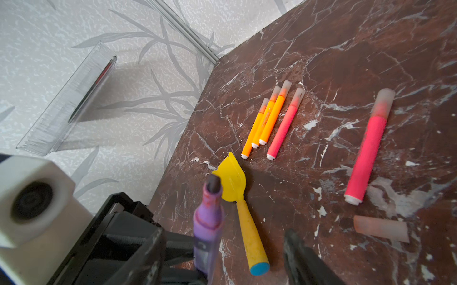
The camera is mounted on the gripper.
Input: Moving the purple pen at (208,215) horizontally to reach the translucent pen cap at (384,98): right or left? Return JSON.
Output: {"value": "right"}
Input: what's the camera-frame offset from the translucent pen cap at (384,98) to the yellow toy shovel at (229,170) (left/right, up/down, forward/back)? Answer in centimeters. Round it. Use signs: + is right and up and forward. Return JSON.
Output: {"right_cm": -17, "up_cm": -10, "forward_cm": 15}
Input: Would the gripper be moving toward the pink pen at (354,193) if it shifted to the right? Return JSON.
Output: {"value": true}
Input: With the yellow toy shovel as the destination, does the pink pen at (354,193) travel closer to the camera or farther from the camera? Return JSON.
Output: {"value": "farther"}
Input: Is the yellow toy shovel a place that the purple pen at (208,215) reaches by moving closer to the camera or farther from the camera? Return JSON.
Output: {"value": "farther"}
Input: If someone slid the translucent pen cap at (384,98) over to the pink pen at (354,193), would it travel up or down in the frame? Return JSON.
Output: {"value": "down"}
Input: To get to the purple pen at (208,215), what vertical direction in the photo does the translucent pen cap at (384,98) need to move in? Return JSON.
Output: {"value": "down"}
